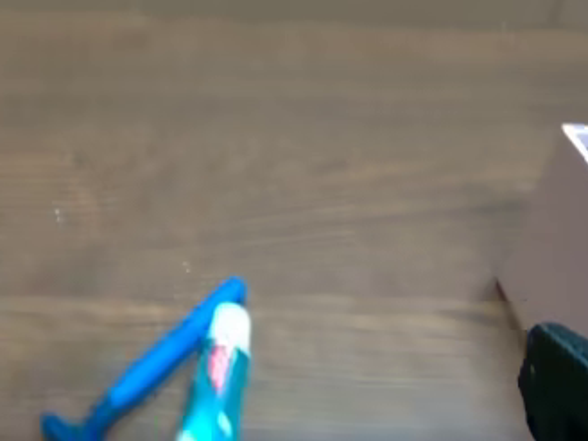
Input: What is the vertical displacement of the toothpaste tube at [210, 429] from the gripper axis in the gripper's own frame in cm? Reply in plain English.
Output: That's 12.7 cm down, gripper frame.
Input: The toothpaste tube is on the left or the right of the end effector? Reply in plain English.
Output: Confirmed: left.
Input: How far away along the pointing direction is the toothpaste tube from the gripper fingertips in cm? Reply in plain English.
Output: Approximately 8.1 cm.
